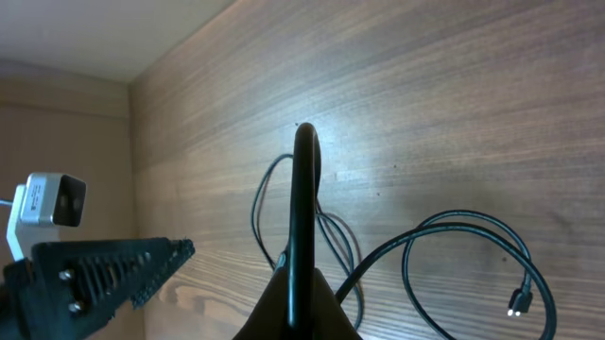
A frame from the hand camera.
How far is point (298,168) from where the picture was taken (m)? 0.082 meters.
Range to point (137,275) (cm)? 21.2 centimeters.
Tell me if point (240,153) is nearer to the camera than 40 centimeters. No.
